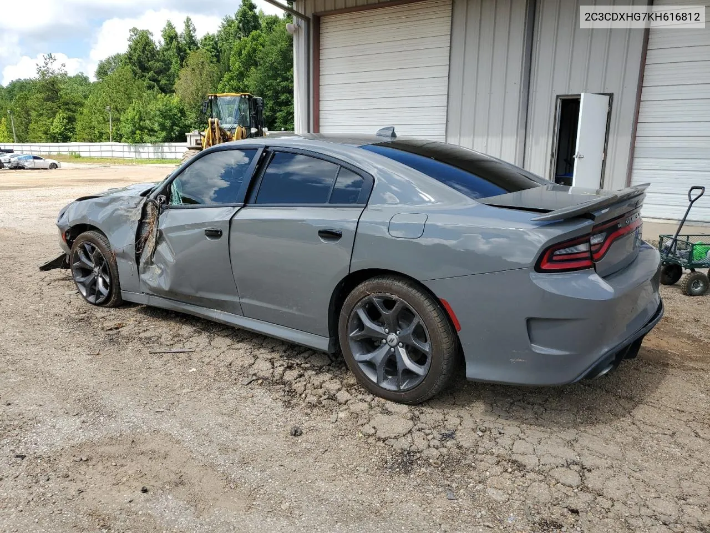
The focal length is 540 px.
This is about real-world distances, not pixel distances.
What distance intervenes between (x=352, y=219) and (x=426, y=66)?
9.22 m

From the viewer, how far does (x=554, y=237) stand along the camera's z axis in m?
2.59

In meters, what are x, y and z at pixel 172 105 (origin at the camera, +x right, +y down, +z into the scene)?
(-25.11, -22.13, 74.31)

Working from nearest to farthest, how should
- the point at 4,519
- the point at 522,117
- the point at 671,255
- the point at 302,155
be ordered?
the point at 4,519, the point at 302,155, the point at 671,255, the point at 522,117

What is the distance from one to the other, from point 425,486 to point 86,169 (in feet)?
135

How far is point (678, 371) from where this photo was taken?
3.58 m

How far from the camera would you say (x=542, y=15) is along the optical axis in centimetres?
975

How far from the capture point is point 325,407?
3.21 meters

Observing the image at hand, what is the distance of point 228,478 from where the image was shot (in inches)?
100

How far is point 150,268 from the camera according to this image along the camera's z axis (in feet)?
14.4

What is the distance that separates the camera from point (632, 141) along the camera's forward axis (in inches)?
368

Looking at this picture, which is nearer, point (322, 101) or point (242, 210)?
point (242, 210)

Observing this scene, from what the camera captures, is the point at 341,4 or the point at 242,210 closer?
the point at 242,210

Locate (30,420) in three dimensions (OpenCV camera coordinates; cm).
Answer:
(-184, 87, 305)

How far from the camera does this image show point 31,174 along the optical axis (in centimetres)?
3231

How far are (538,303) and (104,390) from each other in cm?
267

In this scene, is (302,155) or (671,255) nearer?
(302,155)

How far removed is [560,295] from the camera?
2588 millimetres

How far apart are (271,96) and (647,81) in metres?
62.4

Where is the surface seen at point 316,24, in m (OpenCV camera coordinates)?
(-0.91, -5.70, 12.73)

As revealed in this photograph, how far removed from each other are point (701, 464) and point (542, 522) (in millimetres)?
959

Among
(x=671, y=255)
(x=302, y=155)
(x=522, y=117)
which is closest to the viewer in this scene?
(x=302, y=155)

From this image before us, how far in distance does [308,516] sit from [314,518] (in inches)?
1.3
